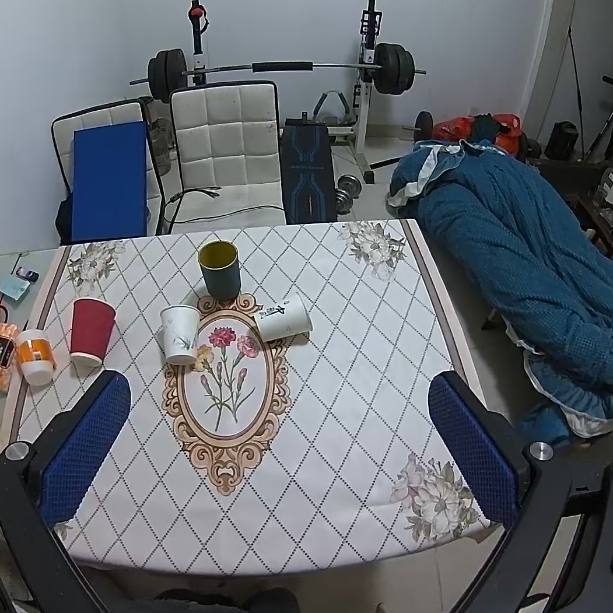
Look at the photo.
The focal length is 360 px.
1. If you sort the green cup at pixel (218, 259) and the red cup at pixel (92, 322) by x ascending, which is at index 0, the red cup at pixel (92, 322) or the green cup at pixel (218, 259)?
the red cup
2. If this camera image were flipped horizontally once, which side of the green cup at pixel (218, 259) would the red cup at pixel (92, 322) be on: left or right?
right
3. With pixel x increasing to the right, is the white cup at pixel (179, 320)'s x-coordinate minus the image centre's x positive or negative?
negative
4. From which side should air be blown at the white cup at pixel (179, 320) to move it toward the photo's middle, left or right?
left
